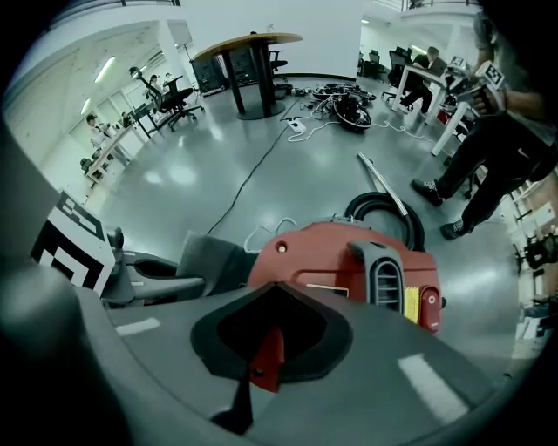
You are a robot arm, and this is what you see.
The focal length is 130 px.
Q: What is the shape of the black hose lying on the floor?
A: The black hose is coiled into a loop.
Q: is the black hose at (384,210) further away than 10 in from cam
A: Yes.
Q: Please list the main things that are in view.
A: Vacuum cleaner, hose, tables, chairs, cables, people
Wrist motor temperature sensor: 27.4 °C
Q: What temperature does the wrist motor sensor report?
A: The wrist motor sensor reports a temperature of 27.4 °C.
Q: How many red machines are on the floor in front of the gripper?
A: There is one red machine on the floor.
